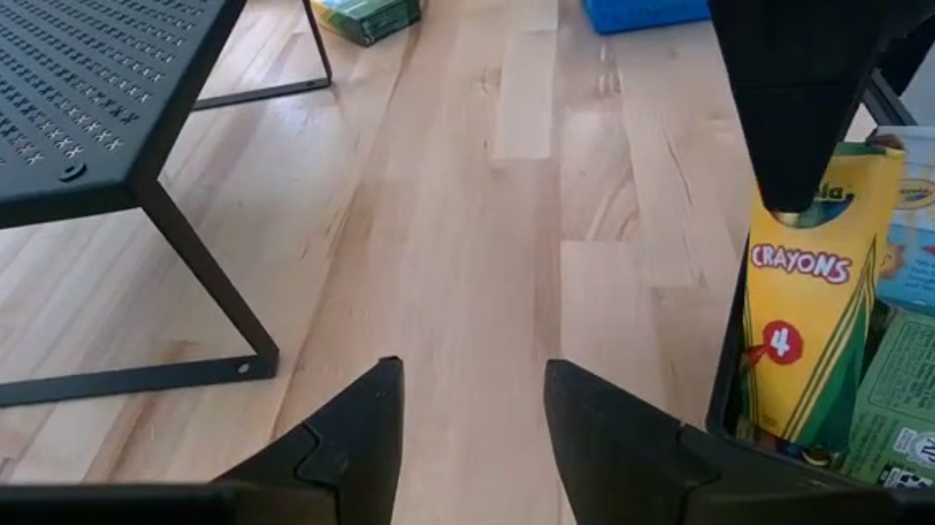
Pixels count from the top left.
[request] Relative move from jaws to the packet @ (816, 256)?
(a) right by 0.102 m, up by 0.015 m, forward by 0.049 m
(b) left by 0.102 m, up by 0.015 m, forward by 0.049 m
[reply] a
